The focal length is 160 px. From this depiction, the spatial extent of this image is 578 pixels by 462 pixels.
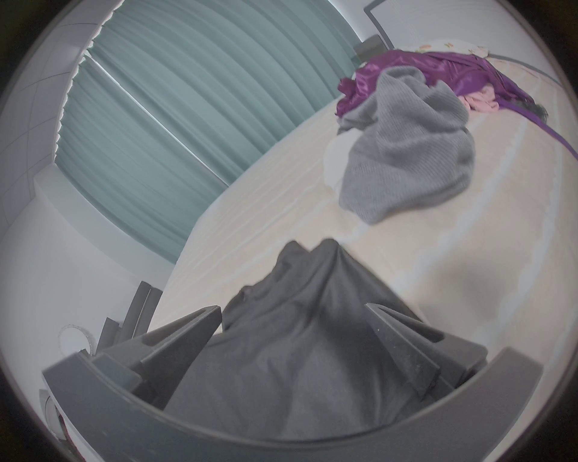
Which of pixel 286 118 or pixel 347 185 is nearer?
pixel 347 185

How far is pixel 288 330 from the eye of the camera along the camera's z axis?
140 mm

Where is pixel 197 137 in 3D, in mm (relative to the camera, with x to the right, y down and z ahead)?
(-770, -785, 1083)

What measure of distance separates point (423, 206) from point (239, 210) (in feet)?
1.666

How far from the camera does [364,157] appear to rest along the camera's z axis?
15.7 centimetres

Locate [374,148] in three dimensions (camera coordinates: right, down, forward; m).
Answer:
(0.093, -0.089, 0.144)

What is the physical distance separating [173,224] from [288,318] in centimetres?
205.6

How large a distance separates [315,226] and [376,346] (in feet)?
0.543

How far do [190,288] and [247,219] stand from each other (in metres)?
0.285

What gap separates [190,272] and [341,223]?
0.554 m

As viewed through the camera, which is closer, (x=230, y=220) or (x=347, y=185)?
(x=347, y=185)

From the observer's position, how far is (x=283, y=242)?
25.0 centimetres

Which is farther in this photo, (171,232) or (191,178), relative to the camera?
(171,232)

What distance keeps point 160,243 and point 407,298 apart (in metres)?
2.544

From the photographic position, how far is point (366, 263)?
0.142 meters

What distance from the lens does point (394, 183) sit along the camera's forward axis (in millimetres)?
126

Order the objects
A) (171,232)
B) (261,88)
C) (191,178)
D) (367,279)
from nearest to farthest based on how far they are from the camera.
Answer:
1. (367,279)
2. (261,88)
3. (191,178)
4. (171,232)

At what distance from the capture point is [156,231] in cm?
166.8

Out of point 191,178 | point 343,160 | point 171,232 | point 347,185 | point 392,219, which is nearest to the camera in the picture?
point 392,219

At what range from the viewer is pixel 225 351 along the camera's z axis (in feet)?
0.580

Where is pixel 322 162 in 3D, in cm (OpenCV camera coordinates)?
(7.6, -15.4, 33.2)

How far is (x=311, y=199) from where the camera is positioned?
0.894ft

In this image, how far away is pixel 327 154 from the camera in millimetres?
245
